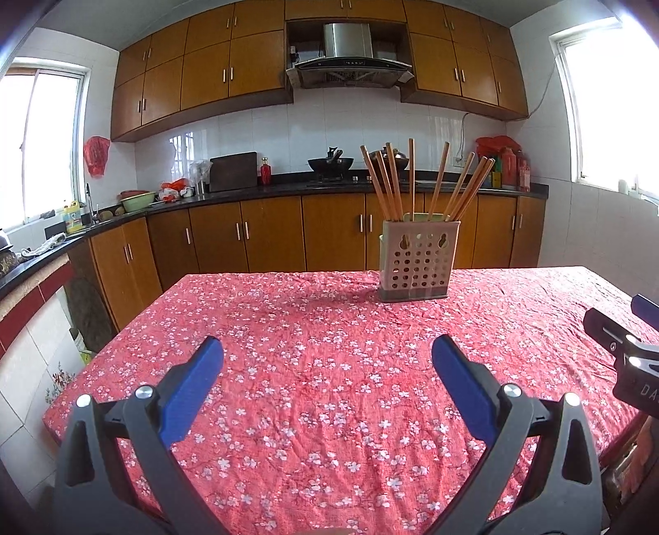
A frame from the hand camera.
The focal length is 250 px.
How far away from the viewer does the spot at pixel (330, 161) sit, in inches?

58.3 in.

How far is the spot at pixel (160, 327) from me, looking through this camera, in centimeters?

35.1 cm.

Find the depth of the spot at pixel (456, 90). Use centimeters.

133.0 cm.

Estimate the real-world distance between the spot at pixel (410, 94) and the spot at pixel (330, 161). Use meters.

0.866 m.

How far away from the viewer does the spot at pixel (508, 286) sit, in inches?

17.5 in.

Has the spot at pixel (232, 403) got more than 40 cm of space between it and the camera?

No.

